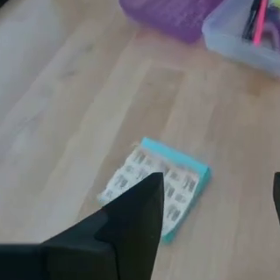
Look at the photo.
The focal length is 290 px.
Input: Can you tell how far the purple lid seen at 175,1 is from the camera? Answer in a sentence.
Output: From the viewpoint of this photo, the purple lid seen at 175,1 is 15.9 inches away.
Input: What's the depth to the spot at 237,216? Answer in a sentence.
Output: From the lens, the spot at 237,216 is about 9.4 inches away.
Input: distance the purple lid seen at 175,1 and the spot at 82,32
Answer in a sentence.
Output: distance from the purple lid seen at 175,1 to the spot at 82,32 is roughly 5.6 inches
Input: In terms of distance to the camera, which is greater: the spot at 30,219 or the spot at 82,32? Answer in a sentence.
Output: Between the spot at 30,219 and the spot at 82,32, the greater distance from the camera belongs to the spot at 82,32.
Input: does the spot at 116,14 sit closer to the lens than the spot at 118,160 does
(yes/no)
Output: No.
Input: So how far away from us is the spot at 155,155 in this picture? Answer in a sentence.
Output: The distance from the camera to the spot at 155,155 is 10.9 inches.
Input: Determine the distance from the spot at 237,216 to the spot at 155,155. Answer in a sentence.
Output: Taking depth into account, the spot at 237,216 and the spot at 155,155 are 3.7 inches apart.
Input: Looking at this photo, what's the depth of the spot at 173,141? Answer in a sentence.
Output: The camera sees the spot at 173,141 at a depth of 11.7 inches.
